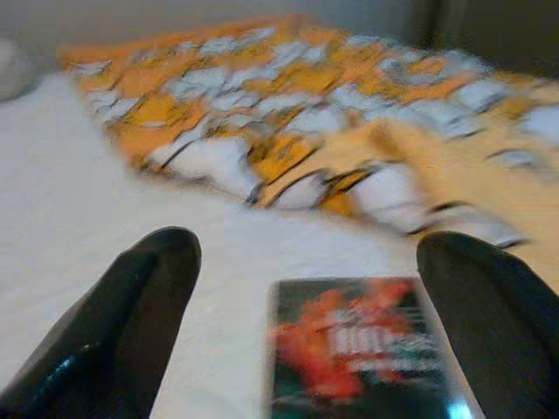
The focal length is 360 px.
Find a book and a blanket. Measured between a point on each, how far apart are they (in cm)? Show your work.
Book: at (355, 355), depth ≈ 28.4 cm
Blanket: at (290, 113), depth ≈ 62.0 cm
Difference in the image plane ≈ 29.1 cm
Depth difference = 62.0 - 28.4 = 33.6 cm
Total distance = √(difference in the image plane² + depth difference²) = √(29.1² + 33.6²) = 44.4 cm
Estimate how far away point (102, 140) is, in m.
0.586
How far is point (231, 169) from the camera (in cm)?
46.5
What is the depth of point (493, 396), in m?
0.071
